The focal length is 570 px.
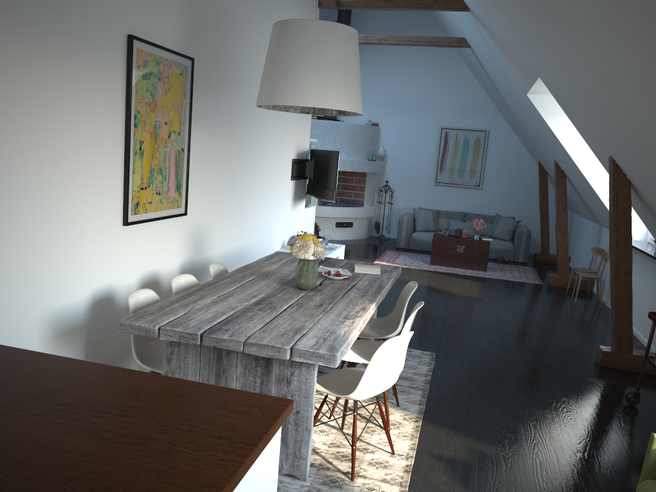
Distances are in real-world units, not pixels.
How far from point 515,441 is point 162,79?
3.31m

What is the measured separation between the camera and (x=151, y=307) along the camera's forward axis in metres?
3.10

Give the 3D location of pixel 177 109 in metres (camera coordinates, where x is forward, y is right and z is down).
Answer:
(4.09, -1.09, -0.98)

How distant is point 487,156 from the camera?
37.7ft

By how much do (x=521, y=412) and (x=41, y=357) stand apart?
3220 mm

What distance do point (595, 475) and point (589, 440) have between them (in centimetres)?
46

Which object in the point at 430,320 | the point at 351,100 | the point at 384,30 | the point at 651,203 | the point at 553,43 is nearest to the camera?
the point at 351,100

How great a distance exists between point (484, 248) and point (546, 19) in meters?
5.48

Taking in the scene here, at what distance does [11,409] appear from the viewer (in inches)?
62.5

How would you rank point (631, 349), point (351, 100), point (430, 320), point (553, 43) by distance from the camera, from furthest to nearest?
point (430, 320), point (631, 349), point (553, 43), point (351, 100)

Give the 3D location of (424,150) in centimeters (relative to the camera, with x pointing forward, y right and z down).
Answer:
(1179, 200, -197)

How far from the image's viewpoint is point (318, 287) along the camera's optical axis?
3.88 meters

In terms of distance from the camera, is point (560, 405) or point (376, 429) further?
point (560, 405)

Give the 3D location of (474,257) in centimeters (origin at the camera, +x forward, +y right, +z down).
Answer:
(923, 238, 19)

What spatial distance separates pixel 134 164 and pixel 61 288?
94cm

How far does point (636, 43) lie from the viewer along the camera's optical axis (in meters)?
2.83

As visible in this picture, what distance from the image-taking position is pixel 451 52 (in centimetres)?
1139

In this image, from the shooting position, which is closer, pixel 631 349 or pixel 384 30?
pixel 631 349

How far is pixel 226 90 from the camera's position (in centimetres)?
490

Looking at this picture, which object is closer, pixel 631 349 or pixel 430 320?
pixel 631 349

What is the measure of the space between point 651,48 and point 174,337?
8.82ft

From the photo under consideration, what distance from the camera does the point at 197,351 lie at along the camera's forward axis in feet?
9.83

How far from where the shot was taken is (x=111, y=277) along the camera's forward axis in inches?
142
